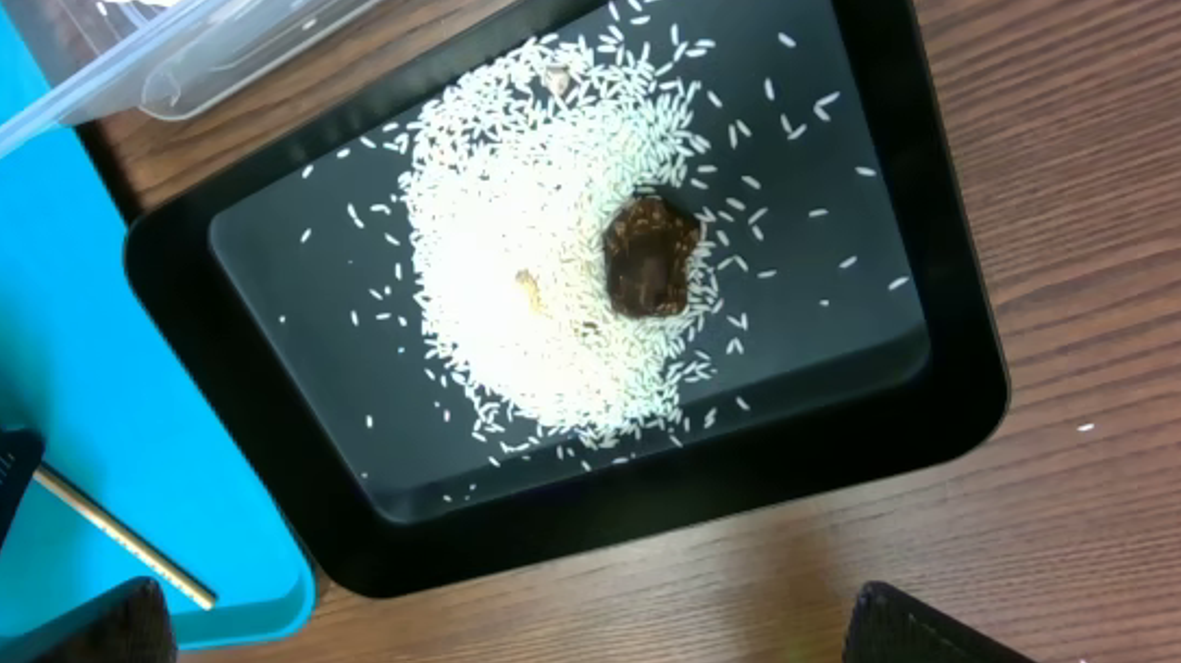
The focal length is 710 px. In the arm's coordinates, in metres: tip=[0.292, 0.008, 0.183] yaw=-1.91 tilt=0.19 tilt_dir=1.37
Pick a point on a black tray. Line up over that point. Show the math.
Black tray: pixel (871, 383)
Going straight down, the gripper lands at: (601, 240)
Offset right in the image ≈ 0.105 m
Offset up in the image ≈ -0.050 m
Image right, in the arm's axes = (cos(yaw), sin(yaw)) = (cos(-1.91), sin(-1.91)) = (-0.333, -0.943)
Image up, in the arm's axes = (-sin(yaw), cos(yaw)) = (0.943, -0.333)
Move = offset right · image right + offset up · image up = 0.105 · (-0.333, -0.943) + (-0.050) · (0.943, -0.333) = (-0.082, -0.082) m
Target = tip + move = (0.292, 0.008) + (-0.082, -0.082) = (0.210, -0.074) m
Length of the move = √((-0.082)² + (-0.082)²) = 0.116 m
Already lined up (within 0.02 m)? 0.116 ≥ 0.02, so no
